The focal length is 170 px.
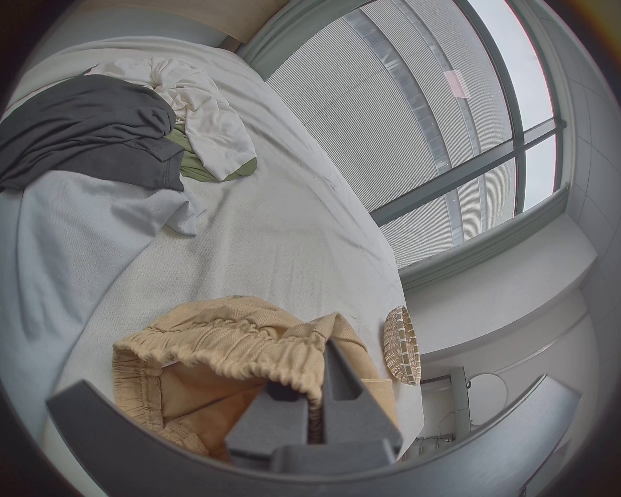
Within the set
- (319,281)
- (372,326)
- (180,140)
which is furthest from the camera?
(372,326)

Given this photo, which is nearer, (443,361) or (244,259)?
(244,259)

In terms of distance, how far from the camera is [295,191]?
41.1cm

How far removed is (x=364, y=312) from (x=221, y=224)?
0.420 m

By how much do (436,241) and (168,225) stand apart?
1907mm

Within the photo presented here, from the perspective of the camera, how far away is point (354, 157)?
1106 millimetres

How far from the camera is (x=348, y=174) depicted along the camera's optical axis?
1202 mm

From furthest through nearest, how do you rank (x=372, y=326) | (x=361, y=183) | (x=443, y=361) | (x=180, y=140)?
(x=443, y=361)
(x=361, y=183)
(x=372, y=326)
(x=180, y=140)

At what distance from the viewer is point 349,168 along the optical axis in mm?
1172

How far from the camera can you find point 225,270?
191mm

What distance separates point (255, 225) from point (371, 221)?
1.088 meters

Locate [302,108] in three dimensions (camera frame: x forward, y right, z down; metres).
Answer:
(0.895, -0.045, -0.910)

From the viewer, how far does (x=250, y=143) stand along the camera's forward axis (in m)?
0.298

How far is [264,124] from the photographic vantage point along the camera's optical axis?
16.73 inches

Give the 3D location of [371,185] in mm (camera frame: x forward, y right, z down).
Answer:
(1248, 497, -506)

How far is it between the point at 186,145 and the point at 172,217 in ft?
0.413

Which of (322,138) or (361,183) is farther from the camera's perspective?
(361,183)

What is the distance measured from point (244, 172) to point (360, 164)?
1.106 meters

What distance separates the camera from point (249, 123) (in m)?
0.363

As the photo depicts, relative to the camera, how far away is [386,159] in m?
1.089

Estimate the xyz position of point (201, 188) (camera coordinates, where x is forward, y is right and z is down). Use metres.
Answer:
(0.205, -0.154, -0.086)

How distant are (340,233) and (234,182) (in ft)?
1.163

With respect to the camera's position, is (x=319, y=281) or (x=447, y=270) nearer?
(x=319, y=281)
